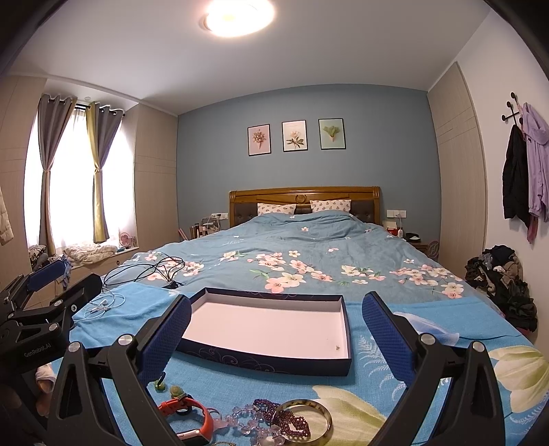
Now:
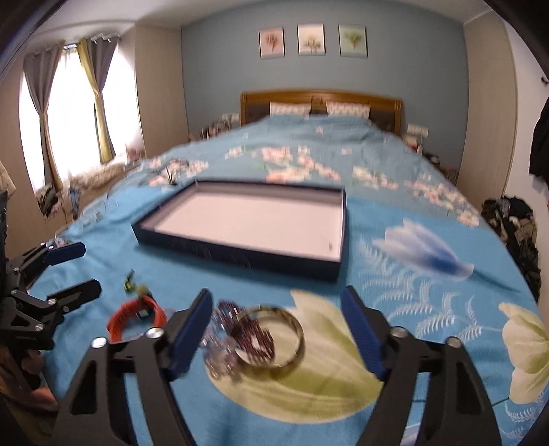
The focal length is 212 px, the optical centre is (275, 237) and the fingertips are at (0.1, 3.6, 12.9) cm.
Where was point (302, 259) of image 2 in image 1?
[317, 361]
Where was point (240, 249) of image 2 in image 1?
[264, 356]
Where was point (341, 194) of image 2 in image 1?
[340, 301]
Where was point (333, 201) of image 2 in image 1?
[333, 308]
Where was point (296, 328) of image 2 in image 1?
[324, 412]
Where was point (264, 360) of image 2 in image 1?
[302, 438]
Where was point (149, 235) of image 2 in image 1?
[172, 342]
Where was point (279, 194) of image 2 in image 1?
[283, 304]
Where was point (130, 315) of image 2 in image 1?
[169, 412]
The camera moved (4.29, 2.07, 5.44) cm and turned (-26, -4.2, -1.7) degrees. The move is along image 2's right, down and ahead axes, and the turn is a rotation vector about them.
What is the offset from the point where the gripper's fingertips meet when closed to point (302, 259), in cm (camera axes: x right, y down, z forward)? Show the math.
Match in image 1: (317, 361)
Lens distortion: too large to triangulate
Estimated depth ≈ 20.3 cm
Right of the camera = (x − centre x) × depth ÷ focal length = (302 − 275) × 20.3 ÷ 212 = 2.6 cm
Down from the camera = (y − centre y) × depth ÷ focal length = (259 − 237) × 20.3 ÷ 212 = 2.1 cm
Offset = (right, down, depth) − fingertips = (2.6, 2.1, 20.3) − (0.1, 3.6, 12.9) = (2.5, -1.5, 7.4) cm
Between the fingers? no
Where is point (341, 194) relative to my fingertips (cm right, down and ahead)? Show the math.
Match in image 1: (340, 301)
Lens distortion: too large to triangulate
Estimated depth ≈ 33.7 cm
Right of the camera ≈ 11.1 cm
Down from the camera ≈ -7.2 cm
Offset = (right, down, depth) − fingertips = (11.1, -7.2, 33.7) − (0.1, 3.6, 12.9) = (11.0, -10.8, 20.8) cm
Between the fingers? no
